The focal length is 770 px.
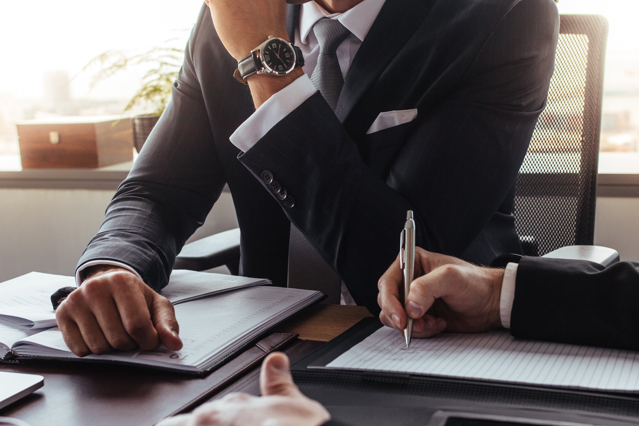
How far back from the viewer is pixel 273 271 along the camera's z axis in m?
1.66

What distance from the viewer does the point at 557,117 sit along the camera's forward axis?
1648 mm

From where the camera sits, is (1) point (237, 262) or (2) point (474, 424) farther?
(1) point (237, 262)

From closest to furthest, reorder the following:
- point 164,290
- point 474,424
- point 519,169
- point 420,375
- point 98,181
point 474,424 → point 420,375 → point 164,290 → point 519,169 → point 98,181

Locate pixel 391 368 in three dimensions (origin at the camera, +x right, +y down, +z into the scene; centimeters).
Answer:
(8, 17, 81)

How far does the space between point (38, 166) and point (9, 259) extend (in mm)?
394

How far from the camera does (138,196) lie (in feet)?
4.81

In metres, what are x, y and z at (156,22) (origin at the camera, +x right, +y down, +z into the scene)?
(-0.58, -0.68, 2.81)

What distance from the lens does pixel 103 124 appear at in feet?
8.66

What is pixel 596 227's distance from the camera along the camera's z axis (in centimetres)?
214

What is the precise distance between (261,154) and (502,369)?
21.1 inches

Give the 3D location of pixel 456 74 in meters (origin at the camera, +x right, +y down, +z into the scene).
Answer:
(0.24, -0.24, 1.35)

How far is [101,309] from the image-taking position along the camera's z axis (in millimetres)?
958

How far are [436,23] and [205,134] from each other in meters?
0.51

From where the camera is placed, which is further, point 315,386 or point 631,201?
point 631,201

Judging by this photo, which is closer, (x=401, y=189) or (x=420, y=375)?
(x=420, y=375)

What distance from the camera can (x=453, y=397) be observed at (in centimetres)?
74

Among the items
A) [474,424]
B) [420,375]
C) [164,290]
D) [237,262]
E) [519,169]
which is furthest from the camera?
[237,262]

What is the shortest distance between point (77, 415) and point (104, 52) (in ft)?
7.21

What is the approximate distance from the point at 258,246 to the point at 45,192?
1348 mm

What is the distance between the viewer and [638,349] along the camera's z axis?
865 mm

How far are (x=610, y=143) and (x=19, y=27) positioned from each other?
2.20m

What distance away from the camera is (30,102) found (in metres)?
3.06
